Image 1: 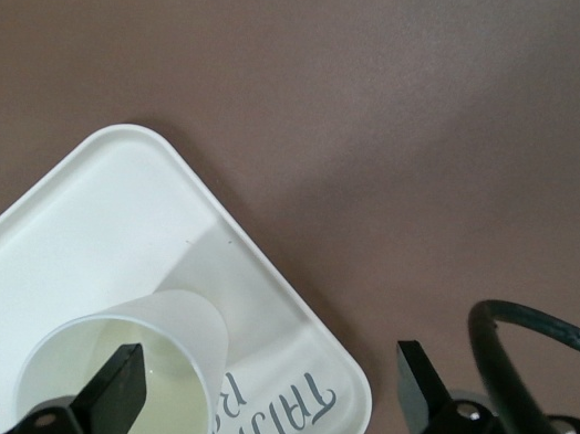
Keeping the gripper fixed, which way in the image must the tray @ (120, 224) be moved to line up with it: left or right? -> right
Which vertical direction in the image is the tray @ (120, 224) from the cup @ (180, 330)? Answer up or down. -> up
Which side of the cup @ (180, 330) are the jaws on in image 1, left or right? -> right
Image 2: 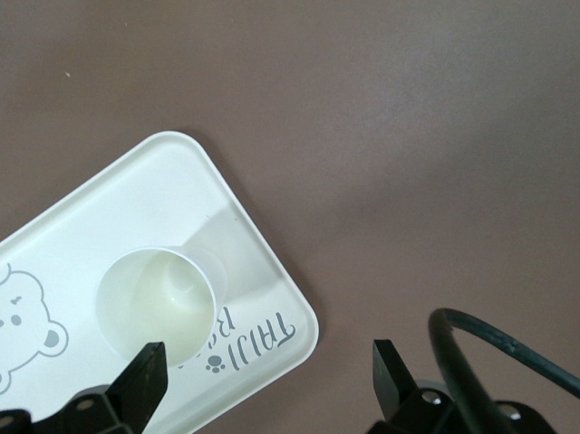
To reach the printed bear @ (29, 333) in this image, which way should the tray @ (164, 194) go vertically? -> down
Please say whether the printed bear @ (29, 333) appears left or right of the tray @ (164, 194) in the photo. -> left
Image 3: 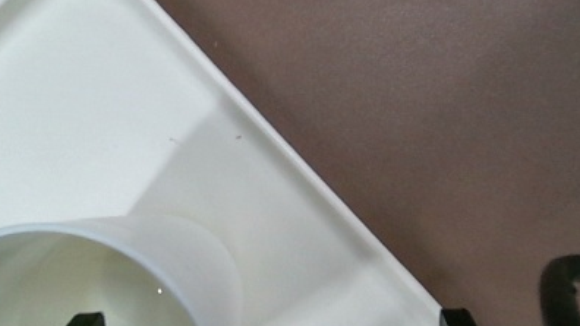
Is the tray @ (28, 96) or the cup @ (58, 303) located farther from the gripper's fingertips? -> the tray
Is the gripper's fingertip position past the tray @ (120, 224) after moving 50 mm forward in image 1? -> no
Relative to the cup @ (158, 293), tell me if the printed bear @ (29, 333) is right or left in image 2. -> left
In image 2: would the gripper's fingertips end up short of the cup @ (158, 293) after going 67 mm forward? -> yes
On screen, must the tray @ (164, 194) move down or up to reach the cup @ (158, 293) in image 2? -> down
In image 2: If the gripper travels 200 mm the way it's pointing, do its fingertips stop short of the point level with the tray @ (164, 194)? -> no
